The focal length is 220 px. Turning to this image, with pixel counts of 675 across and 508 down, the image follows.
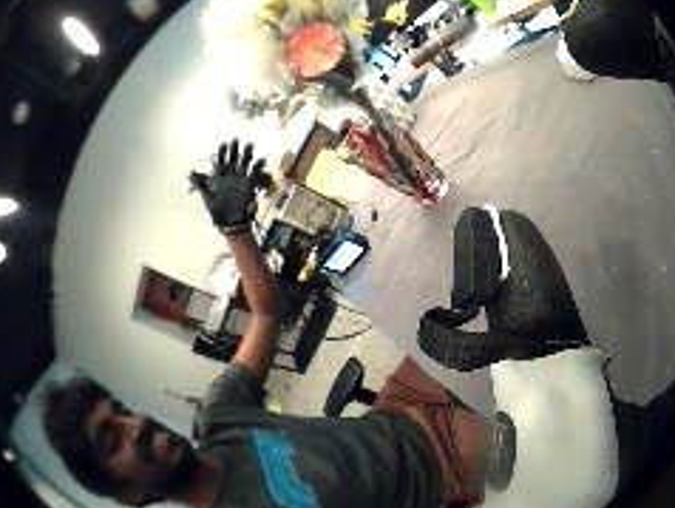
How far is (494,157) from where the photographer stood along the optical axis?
330 mm

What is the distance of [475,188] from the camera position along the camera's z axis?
1.173 ft

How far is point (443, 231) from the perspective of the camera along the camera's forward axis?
39.7 cm

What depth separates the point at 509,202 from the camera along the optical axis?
0.935ft

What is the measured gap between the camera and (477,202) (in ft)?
1.12
